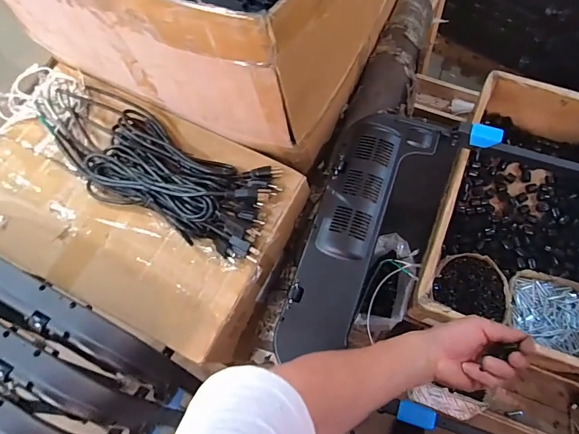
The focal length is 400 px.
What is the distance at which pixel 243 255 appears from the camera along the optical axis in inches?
24.83

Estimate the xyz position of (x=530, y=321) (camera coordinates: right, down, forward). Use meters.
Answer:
(0.467, 0.203, 0.717)

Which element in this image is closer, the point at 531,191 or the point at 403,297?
the point at 403,297

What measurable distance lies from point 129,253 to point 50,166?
0.725 ft

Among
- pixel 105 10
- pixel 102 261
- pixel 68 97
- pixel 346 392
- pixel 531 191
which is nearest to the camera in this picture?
pixel 346 392

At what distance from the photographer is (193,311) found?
2.119 feet

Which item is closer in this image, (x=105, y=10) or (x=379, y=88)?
(x=105, y=10)

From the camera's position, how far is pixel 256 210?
670 mm

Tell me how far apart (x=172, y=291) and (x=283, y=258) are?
192 millimetres

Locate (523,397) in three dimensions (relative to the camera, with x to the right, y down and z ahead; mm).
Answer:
(489, 379, 777)

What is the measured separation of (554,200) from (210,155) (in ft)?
2.470

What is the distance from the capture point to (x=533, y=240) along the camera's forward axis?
811 millimetres

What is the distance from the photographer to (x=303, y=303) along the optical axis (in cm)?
64.5

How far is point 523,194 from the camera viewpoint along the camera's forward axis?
86.6 cm

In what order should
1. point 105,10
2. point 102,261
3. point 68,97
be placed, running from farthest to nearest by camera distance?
point 68,97
point 102,261
point 105,10

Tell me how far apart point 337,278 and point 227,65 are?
0.359 meters

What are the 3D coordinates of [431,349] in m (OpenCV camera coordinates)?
(0.188, 0.176, 0.506)

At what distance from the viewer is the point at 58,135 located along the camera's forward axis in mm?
765

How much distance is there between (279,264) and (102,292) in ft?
0.925

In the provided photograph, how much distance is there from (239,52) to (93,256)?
415 millimetres

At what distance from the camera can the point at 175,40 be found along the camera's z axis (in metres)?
0.529

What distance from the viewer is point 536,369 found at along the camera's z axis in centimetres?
77.2

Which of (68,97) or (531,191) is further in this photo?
(531,191)
